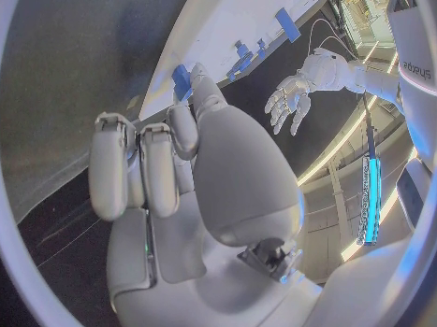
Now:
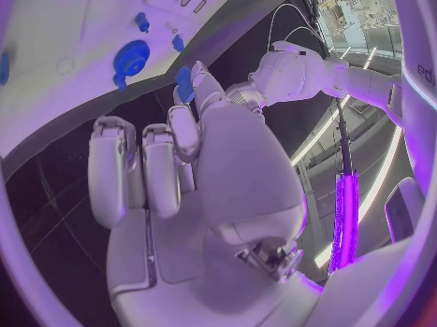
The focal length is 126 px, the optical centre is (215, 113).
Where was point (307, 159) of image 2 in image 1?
[337, 160]
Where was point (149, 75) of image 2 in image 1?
[228, 78]
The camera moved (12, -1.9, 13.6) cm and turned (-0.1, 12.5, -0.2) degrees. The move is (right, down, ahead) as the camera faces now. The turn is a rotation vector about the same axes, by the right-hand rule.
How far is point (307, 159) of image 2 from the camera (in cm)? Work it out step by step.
Match in image 1: (337, 160)
Lens distortion: too large to triangulate
Depth ≈ 273.4 cm
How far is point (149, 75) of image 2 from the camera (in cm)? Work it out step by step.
Match in image 1: (228, 78)
Lens distortion: too large to triangulate
Depth ≈ 29.2 cm
